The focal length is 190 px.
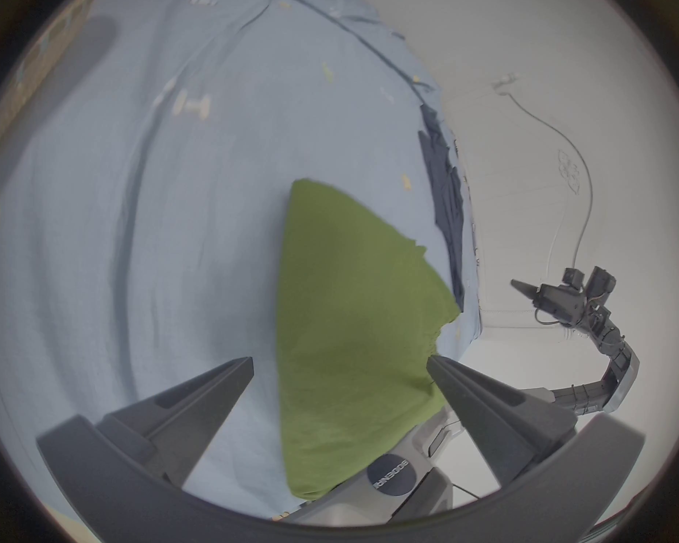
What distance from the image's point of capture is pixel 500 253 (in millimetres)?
697

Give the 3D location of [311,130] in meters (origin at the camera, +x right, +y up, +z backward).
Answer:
(-0.030, 0.155, -0.176)

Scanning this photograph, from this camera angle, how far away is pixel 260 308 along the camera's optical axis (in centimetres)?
13.0

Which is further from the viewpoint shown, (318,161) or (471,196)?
(471,196)

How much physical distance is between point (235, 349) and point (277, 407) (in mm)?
63

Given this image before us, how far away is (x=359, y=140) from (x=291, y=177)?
5.74 inches

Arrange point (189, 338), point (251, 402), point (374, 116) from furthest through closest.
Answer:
point (374, 116) → point (251, 402) → point (189, 338)

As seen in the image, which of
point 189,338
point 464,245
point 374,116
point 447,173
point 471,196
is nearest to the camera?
point 189,338

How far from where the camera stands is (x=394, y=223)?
270 millimetres

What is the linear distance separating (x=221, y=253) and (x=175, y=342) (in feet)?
0.21

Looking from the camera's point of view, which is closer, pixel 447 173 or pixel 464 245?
pixel 447 173

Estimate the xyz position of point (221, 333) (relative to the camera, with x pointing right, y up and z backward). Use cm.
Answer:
(-7.9, -4.1, -10.9)

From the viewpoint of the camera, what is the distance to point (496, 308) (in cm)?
69.3

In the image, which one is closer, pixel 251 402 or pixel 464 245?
pixel 251 402

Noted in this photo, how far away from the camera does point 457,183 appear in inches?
23.48

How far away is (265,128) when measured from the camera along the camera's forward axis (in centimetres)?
13.8

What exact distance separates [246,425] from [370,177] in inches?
11.86

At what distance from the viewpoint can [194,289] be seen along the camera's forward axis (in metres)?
0.10

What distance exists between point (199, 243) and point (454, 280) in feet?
1.75

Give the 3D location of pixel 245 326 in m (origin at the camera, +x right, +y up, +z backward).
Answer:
(-0.066, -0.039, -0.121)

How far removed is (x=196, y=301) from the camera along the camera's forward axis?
3.96 inches

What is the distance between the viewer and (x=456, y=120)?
817 mm

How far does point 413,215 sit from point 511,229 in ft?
2.40
